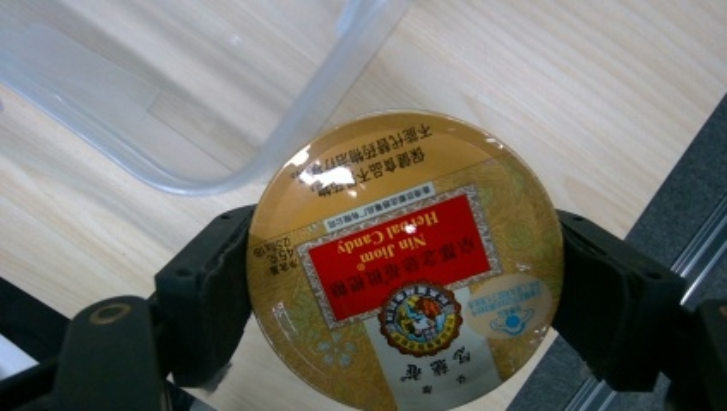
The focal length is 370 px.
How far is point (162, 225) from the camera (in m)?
0.23
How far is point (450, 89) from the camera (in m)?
0.24
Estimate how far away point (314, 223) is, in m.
0.08
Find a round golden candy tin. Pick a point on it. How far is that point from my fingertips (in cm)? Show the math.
Where the fingertips would meet: pixel (392, 226), depth ~ 11.2 cm
Round golden candy tin: pixel (405, 252), depth ~ 7.6 cm
Ahead = object depth - fingertip depth = 7.6 - 11.2 = -3.6 cm
Right of the fingertips ~ 0.0 cm
Down from the fingertips ~ 0.3 cm
Straight-line distance = sqrt(ahead**2 + right**2 + down**2) = sqrt((-3.6)**2 + 0.0**2 + 0.3**2) = 3.6 cm
